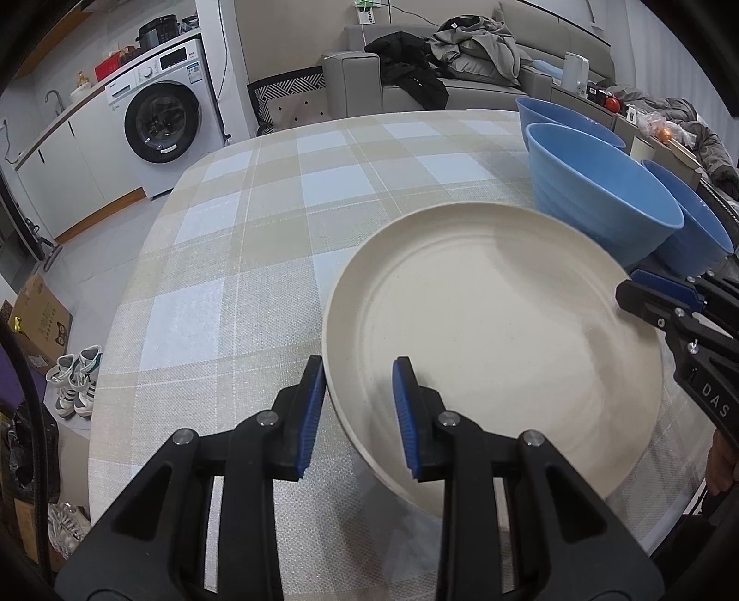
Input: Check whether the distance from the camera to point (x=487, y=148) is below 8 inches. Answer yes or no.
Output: No.
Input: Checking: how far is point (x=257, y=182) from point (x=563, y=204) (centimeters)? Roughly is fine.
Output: About 39 centimeters, straight-line.
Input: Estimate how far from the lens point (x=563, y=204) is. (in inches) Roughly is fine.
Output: 7 inches or so.
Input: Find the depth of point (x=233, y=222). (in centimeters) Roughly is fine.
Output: The camera is 32 centimeters from point (x=233, y=222).
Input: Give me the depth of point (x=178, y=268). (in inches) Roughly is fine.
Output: Point (x=178, y=268) sits about 11 inches away.
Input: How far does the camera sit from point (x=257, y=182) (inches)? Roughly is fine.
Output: About 15 inches.
